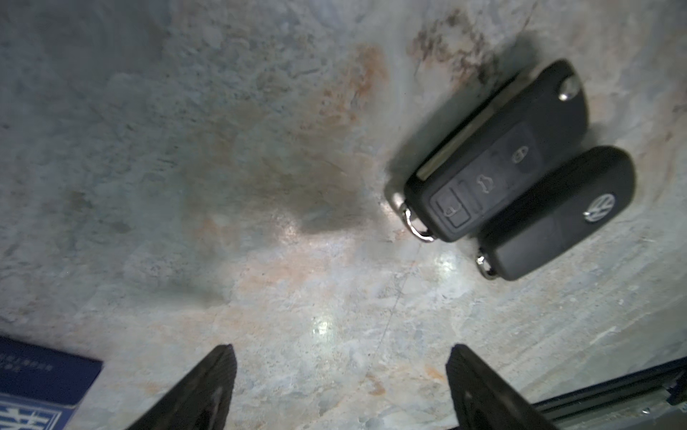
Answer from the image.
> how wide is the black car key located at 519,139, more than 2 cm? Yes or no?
Yes.
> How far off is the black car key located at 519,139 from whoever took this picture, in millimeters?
81
